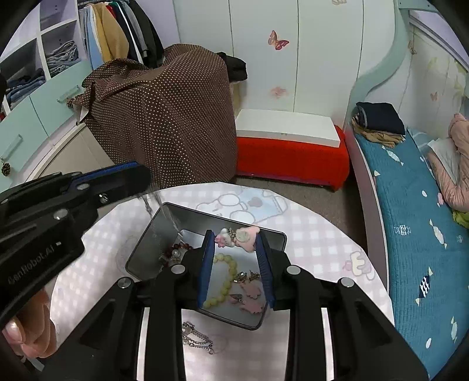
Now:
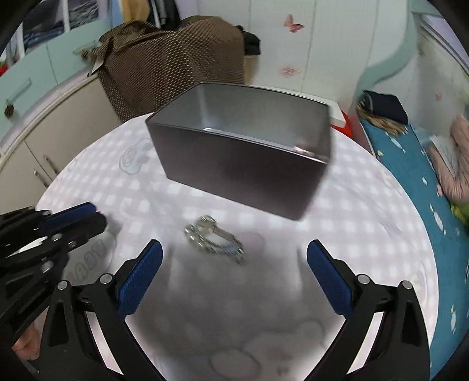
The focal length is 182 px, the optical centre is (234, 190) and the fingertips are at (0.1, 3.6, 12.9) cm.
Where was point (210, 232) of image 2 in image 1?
[190, 333]
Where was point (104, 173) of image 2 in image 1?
[106, 270]
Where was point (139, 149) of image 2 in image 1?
[128, 248]
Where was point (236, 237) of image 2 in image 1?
[208, 337]
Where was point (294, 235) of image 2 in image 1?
[250, 336]
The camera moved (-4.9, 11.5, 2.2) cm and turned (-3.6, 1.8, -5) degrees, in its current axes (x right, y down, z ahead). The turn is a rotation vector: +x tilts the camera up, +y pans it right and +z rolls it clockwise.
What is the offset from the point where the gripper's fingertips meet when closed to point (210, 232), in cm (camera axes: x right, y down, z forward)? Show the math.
Match in image 1: (190, 333)
Lens distortion: too large to triangulate
Depth by eye ~ 14.1 cm
Right of the camera = (x - centre x) * depth / focal length = (210 - 234) * 14.1 / 182 = -1.9 cm
Down from the camera = (y - centre y) * depth / focal length = (232 - 190) * 14.1 / 182 = 3.3 cm
From the fingertips = (right, down, depth) - fingertips = (-1.9, 3.3, 14.1) - (0.1, 3.6, 12.9) = (-2.0, -0.3, 1.2) cm
If I closed now, would that point be between the fingertips? maybe
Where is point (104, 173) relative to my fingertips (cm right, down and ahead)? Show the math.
Match in image 1: (106, 270)
Lens distortion: too large to triangulate
Depth by eye ~ 18.8 cm
Right of the camera ~ -16.5 cm
Down from the camera ~ -2.2 cm
From the fingertips = (right, down, depth) - fingertips = (-16.5, -2.2, 18.8) - (0.1, 3.6, 12.9) = (-16.6, -5.8, 5.9) cm
If I closed now, would that point be between the fingertips? no
